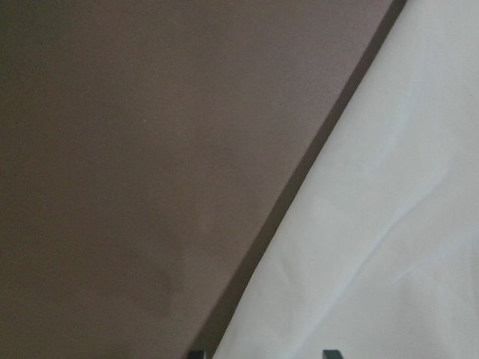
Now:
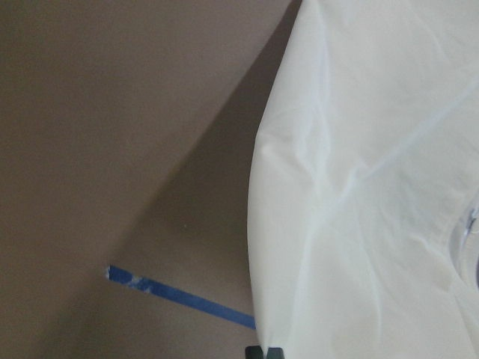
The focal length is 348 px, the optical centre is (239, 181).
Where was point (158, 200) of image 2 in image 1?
out of view
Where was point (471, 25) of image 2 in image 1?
out of view
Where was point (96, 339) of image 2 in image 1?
out of view
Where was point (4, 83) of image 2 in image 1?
out of view
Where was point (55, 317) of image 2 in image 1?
out of view
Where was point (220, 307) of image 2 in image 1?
out of view
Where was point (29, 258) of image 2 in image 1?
out of view
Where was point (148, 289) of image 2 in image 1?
out of view
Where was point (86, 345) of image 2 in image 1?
out of view
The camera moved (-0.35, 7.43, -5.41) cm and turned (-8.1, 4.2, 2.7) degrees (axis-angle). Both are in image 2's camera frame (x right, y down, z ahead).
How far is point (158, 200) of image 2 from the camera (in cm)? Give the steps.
Same point in image 1: out of view, so can't triangulate
Estimated depth ≈ 24.6 cm
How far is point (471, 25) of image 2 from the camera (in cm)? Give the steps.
Same point in image 1: out of view, so can't triangulate
Estimated depth ≈ 33.8 cm
